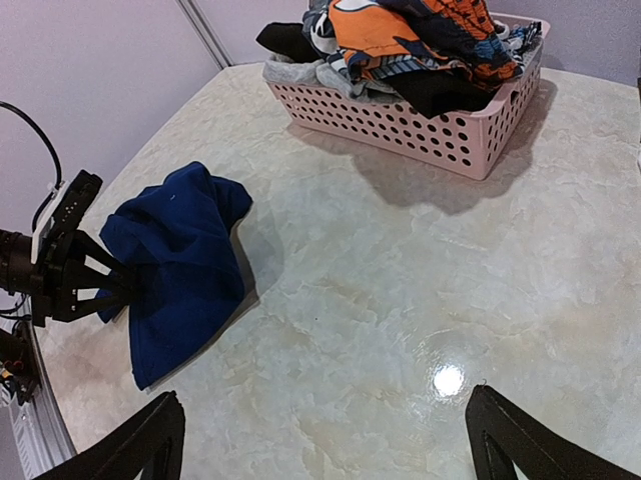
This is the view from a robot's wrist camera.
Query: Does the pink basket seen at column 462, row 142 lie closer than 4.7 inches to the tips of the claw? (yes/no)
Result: No
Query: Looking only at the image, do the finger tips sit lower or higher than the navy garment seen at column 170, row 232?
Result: Lower
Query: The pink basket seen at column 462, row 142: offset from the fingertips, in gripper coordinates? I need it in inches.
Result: Right by 4.5 inches, up by 2.0 inches and forward by 8.0 inches
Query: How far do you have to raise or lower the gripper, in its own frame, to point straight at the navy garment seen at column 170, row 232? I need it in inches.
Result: Down by 1.1 inches
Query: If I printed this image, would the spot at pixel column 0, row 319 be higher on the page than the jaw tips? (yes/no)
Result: Yes
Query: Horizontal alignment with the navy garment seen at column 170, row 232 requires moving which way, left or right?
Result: Left
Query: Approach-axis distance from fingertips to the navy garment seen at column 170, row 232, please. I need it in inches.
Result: 7.8 inches
